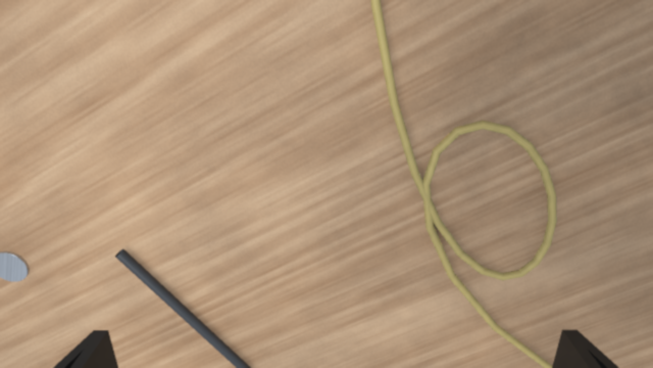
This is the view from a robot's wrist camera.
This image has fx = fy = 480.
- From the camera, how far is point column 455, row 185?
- 0.223m
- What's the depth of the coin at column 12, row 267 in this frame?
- 0.247m
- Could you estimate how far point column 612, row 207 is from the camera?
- 0.227m
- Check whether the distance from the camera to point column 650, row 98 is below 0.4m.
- yes
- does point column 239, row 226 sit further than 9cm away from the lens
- yes
